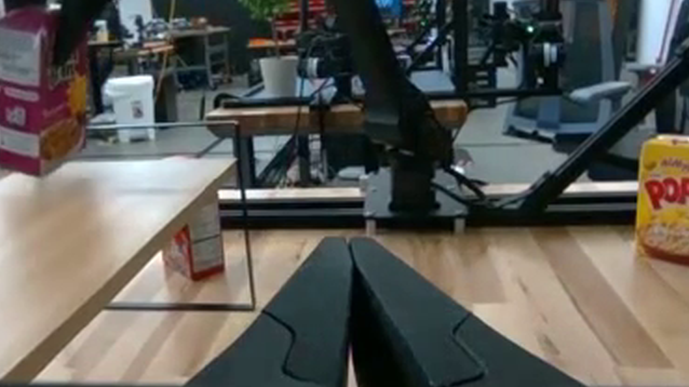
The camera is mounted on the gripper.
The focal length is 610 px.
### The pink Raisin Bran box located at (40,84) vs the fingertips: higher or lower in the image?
higher

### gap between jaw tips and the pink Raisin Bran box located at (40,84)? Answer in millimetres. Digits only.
406

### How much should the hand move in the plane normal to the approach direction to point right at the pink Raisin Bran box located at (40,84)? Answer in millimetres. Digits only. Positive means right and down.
-205, 45

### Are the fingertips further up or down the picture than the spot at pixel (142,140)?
down

